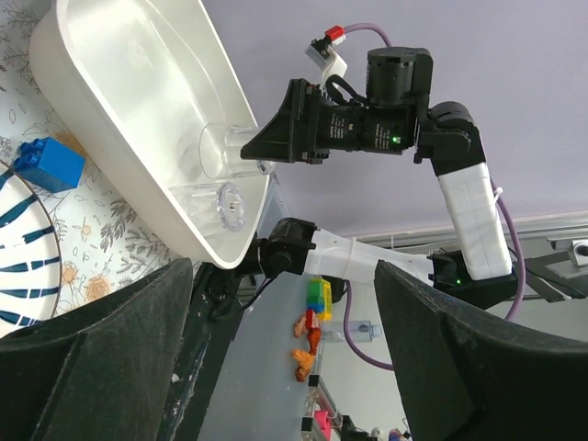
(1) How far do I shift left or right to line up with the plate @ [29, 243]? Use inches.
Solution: left 8.6 inches
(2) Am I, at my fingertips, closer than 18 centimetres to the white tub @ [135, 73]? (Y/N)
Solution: N
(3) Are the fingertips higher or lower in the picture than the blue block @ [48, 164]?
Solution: lower
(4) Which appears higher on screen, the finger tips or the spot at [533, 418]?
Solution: the finger tips
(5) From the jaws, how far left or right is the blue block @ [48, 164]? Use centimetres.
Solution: left 20.4 centimetres
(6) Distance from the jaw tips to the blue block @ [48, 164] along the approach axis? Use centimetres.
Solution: ~15.1 centimetres
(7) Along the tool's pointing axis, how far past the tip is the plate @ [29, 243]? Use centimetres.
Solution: ~9.9 centimetres
